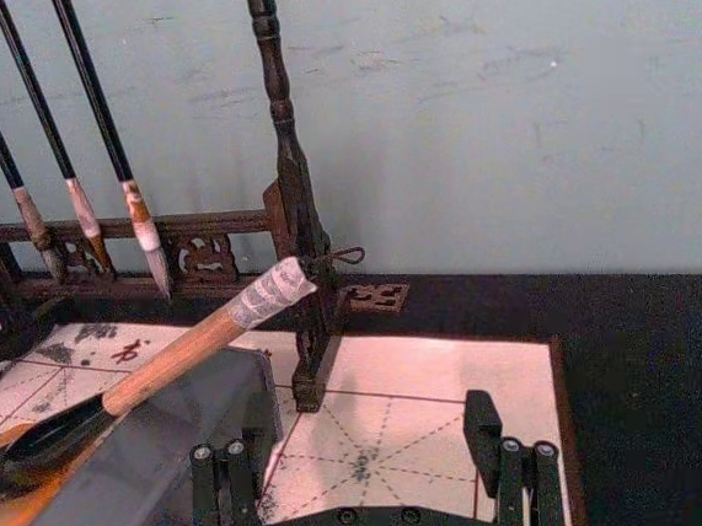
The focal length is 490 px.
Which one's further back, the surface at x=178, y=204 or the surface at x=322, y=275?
The surface at x=178, y=204
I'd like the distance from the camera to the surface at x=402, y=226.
39.3 centimetres
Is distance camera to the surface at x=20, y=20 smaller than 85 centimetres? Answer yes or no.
Yes
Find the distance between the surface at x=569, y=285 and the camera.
35.3 centimetres
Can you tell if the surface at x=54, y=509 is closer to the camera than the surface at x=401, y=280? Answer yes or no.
Yes
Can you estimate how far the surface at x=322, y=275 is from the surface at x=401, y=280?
11.3 centimetres
